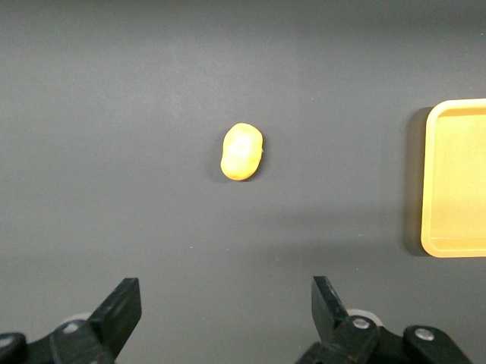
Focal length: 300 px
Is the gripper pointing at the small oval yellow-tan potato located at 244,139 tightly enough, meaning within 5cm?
No
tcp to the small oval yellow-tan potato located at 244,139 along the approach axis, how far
31.9cm along the approach axis.
